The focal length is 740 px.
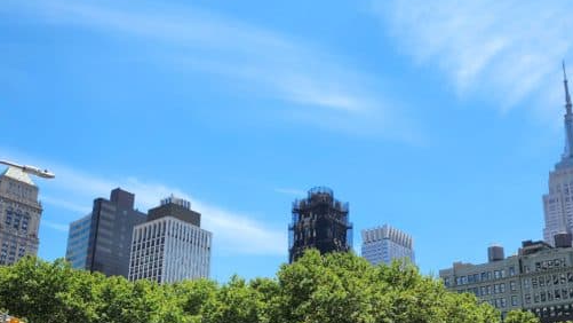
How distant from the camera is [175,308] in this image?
4458 cm

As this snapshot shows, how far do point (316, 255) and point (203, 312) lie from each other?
26.1 feet

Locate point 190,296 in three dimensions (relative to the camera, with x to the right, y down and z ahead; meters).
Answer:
(-6.52, 9.07, 49.52)

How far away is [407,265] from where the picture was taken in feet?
164

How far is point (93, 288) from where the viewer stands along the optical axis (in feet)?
137

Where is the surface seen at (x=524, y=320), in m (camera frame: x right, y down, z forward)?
(14.68, 9.90, 48.06)

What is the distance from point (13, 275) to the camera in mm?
39233

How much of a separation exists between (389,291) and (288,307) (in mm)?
5672

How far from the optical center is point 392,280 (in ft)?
156

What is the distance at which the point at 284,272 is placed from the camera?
44.2 metres

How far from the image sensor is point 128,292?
4241 cm

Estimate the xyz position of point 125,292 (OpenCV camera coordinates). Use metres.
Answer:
(-9.41, 7.62, 42.30)

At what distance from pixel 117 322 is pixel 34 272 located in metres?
5.47

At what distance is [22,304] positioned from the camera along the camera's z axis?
128 ft

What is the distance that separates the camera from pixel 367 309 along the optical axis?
39.1 m
